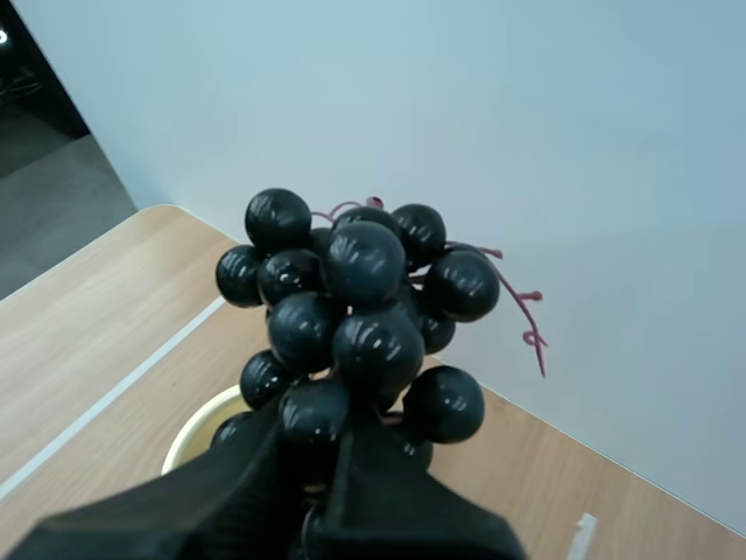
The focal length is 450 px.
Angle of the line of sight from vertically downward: 40°
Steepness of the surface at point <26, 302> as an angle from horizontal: 0°
